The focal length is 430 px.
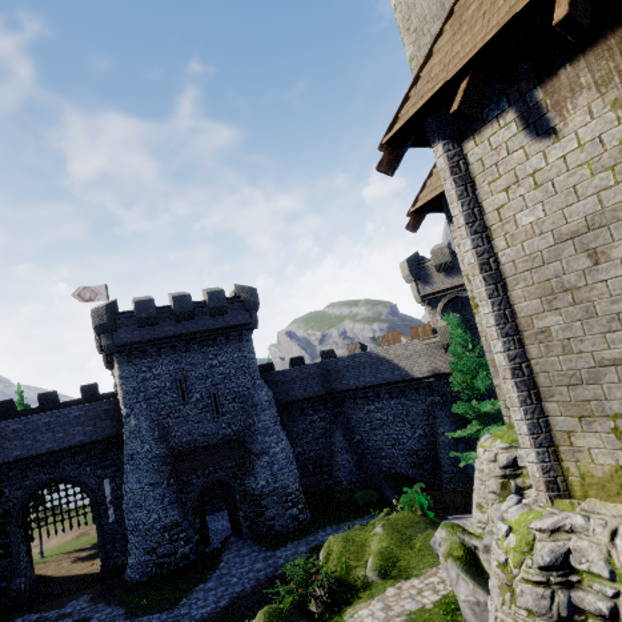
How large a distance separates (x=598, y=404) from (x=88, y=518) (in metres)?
61.7

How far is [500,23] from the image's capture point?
5.27 m

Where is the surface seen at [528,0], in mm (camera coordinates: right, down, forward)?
(2271, -3293, 4792)

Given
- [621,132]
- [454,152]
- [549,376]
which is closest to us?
[621,132]

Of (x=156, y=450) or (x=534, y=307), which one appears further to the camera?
(x=156, y=450)

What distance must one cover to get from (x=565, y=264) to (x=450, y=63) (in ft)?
10.2

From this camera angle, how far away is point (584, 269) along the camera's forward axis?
531 cm

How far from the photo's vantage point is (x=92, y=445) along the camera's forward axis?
28027mm

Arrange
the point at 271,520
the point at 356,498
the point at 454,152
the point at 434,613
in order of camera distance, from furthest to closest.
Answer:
the point at 356,498 > the point at 271,520 > the point at 434,613 > the point at 454,152

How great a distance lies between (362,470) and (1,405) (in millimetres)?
27677

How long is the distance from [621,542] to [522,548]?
41.9 inches

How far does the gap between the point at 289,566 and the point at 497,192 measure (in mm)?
15145

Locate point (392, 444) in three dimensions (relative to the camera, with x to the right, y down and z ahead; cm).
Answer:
(581, 986, 3227)

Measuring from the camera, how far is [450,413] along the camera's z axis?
1170 inches

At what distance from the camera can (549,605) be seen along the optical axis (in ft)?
17.6

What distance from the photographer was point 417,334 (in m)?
34.6

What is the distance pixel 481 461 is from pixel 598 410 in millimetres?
5143

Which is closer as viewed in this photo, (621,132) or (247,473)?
(621,132)

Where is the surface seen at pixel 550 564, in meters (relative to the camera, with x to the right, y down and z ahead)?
(2.81, 3.01, 5.40)

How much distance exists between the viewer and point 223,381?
30.2 metres

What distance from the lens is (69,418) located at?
27683 millimetres

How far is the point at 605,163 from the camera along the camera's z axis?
4.96 m

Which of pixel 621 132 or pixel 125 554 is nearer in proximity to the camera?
pixel 621 132
